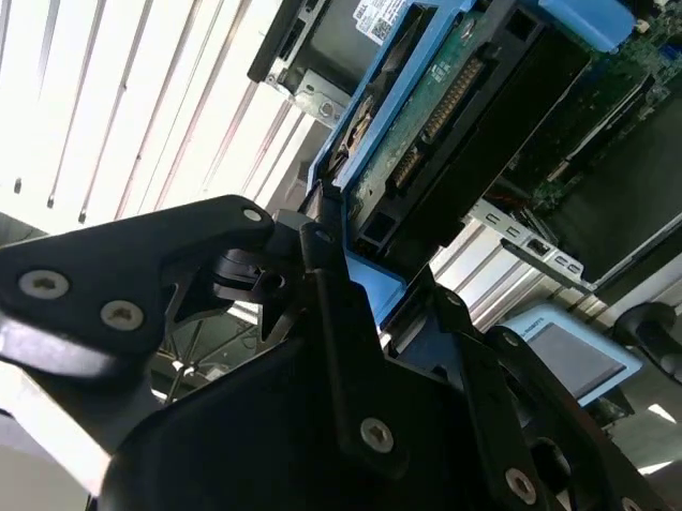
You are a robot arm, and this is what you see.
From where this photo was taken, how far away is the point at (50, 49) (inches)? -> 17.0 in
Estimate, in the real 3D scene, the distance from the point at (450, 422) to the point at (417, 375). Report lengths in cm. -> 1.2 cm
